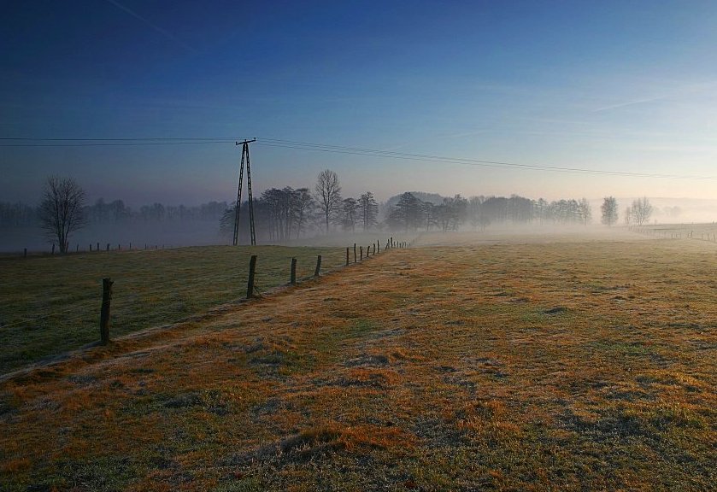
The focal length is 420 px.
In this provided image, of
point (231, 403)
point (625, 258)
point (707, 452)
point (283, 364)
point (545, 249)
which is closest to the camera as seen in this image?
point (707, 452)

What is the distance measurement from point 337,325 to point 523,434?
1057 cm

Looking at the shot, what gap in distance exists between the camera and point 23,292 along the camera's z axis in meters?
29.1

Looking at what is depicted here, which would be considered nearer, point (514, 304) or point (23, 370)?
point (23, 370)

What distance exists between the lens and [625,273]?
99.2ft

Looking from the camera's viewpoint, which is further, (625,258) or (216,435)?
(625,258)

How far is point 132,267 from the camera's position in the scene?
43.7 metres

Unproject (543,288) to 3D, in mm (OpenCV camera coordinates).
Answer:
(10954, 2499, 24625)

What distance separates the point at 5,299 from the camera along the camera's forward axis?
26.4m

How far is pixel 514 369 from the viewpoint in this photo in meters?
11.0

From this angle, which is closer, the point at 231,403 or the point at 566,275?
the point at 231,403

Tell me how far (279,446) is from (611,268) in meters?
34.2

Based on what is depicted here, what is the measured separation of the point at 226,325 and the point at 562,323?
45.1 ft

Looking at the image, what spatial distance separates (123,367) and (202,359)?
7.36ft

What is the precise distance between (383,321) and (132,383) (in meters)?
9.70

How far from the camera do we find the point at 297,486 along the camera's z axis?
6199mm

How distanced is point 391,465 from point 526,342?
8436 millimetres

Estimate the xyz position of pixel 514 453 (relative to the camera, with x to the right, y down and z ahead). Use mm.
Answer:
(2542, 3383, 6777)

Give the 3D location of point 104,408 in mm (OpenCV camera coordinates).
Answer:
(-5850, 3753, 9609)

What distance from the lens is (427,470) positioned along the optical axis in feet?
21.1

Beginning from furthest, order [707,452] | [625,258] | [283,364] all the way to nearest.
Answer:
[625,258]
[283,364]
[707,452]

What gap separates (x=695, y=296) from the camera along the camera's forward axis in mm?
20219

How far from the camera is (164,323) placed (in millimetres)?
19484
